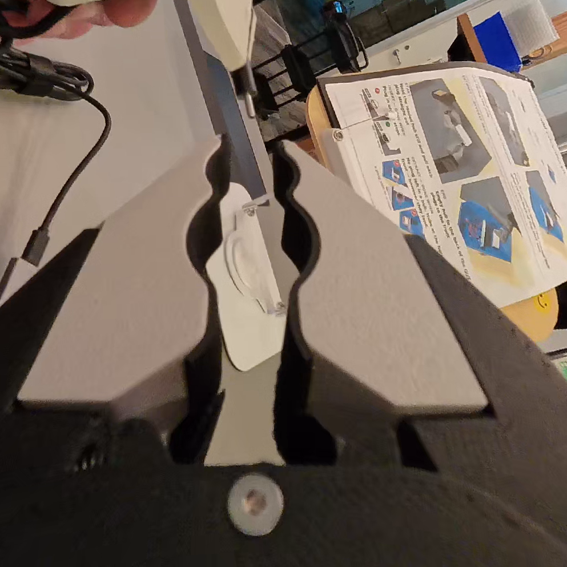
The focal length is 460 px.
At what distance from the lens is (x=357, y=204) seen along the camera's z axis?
4.04 inches

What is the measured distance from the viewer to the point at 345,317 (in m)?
0.08

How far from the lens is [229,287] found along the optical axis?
0.53 m

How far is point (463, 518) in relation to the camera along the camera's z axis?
0.06 m

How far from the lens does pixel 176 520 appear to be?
0.177 feet

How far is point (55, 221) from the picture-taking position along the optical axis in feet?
1.07

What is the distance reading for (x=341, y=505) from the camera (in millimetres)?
56

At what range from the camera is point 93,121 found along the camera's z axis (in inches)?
15.16
